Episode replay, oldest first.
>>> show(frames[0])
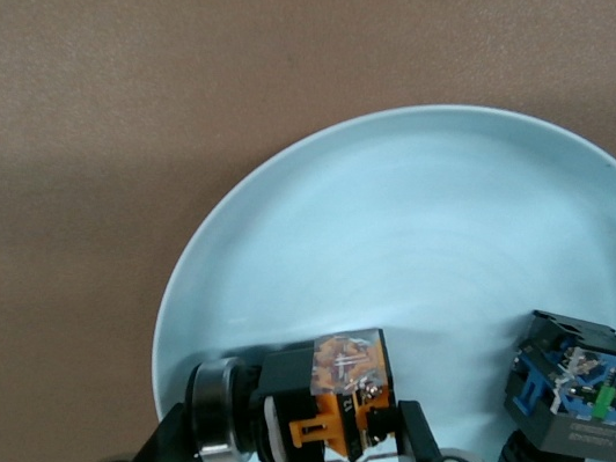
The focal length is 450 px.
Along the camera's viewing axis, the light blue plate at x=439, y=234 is 155mm out.
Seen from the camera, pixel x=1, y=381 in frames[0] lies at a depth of 174mm.
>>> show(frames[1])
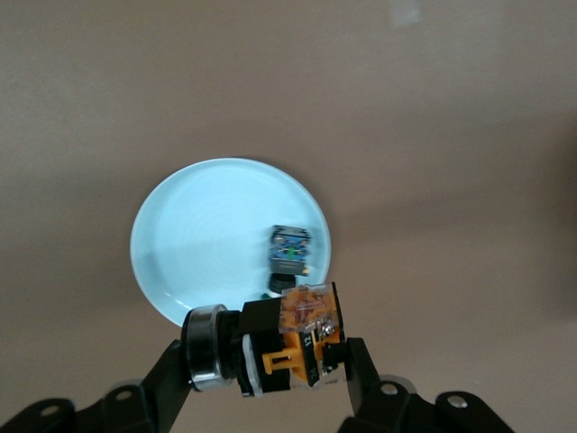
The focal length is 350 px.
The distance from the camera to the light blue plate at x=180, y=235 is 338mm.
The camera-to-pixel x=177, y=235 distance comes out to 337mm.
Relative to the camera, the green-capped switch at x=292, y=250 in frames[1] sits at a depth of 325mm.
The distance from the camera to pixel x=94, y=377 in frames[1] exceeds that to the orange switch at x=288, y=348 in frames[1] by 240mm.
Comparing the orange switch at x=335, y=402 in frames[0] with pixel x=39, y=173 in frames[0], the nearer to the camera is the orange switch at x=335, y=402 in frames[0].
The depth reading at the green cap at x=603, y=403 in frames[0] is 137mm.
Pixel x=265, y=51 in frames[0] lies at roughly 144mm from the camera.
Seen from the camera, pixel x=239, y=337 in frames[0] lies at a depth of 165mm.
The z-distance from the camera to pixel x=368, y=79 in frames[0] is 145mm.
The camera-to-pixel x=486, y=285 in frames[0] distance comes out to 159mm.
